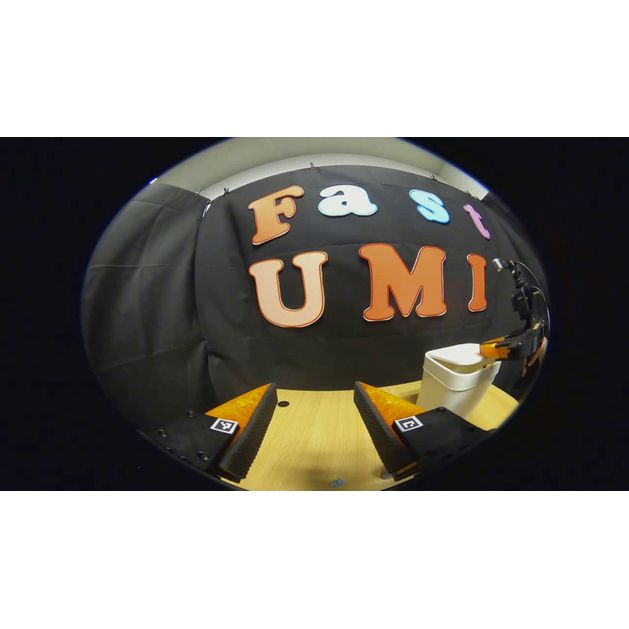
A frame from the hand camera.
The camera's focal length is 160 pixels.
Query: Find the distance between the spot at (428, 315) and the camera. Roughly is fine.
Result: 472 millimeters
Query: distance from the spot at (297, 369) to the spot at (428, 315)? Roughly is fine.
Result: 561 millimeters
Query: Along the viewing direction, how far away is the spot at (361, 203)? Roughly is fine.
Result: 432 millimeters
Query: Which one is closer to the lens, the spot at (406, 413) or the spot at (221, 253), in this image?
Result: the spot at (406, 413)
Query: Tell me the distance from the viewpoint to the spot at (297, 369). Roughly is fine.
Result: 601 millimeters
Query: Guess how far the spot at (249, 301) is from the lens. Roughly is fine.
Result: 619 millimeters
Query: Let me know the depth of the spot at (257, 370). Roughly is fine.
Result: 628 millimeters
